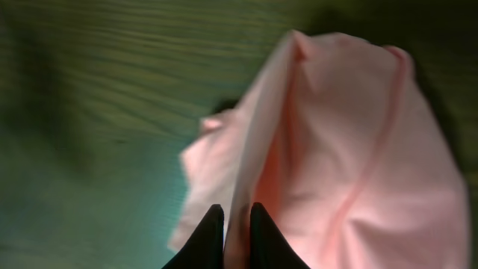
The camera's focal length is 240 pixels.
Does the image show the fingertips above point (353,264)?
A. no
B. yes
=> B. yes
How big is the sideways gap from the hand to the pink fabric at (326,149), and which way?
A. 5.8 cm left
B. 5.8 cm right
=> B. 5.8 cm right
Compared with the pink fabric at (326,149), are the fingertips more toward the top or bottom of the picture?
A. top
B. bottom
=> B. bottom
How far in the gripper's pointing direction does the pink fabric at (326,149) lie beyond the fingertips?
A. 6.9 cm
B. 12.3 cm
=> A. 6.9 cm
